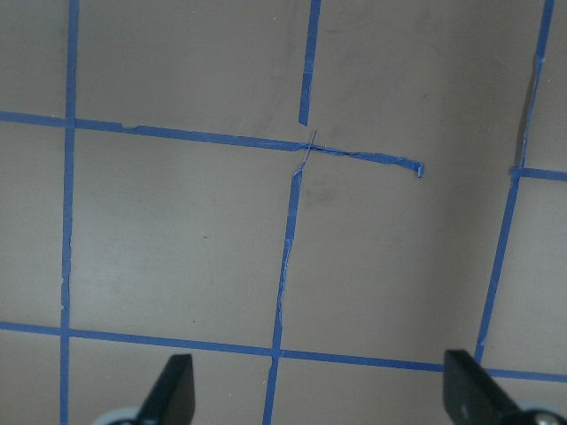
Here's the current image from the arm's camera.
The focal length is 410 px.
Prompt: So how far is the point at (14, 54) from the point at (491, 293) in inches? Format: JSON
Response: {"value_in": 22.8}

Prompt: what is distance of the point at (401, 400) to the camera
[inches] Format: JSON
Response: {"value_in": 19.6}

Prompt: Depth to the point at (14, 54), please. [inches] Format: JSON
Response: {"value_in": 16.6}

Prompt: What's the distance to the point at (281, 42) from the camera position in inches? Format: JSON
Response: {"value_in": 16.6}

Prompt: Guess how far the point at (491, 293) is from the lens. [inches] Format: JSON
Response: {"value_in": 18.6}

Prompt: Depth to the point at (552, 48), please. [inches] Format: JSON
Response: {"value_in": 16.8}

